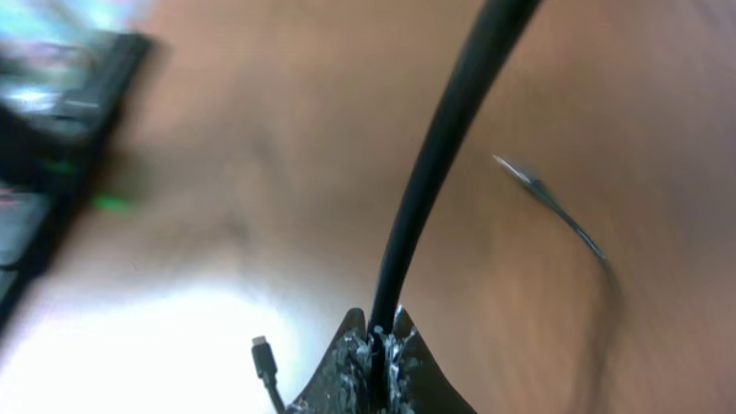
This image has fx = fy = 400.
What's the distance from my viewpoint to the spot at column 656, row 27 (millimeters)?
413 mm.
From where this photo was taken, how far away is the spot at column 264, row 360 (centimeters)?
29.5 cm.
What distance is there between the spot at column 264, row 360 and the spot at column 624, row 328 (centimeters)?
25.9 cm.
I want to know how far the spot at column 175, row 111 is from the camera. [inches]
17.2 in.
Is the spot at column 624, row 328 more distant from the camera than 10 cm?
Yes.
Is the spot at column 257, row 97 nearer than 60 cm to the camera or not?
Yes.
